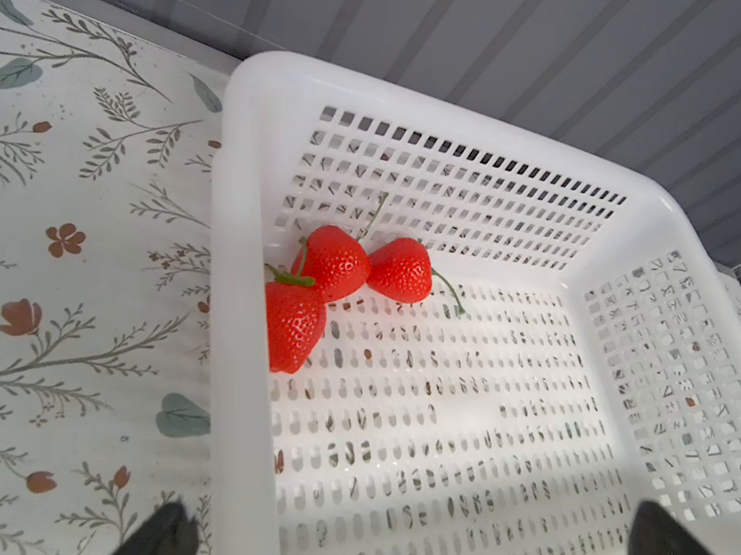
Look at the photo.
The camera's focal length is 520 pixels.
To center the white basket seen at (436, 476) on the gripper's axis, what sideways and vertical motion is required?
0.017 m to the right, then 0.156 m down

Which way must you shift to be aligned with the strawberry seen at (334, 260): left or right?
left

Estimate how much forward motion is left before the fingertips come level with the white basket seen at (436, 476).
0.139 m

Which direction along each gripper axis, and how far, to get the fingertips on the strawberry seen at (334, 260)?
0.038 m to the left, then 0.046 m down, then 0.176 m forward

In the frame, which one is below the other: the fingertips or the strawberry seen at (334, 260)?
the fingertips

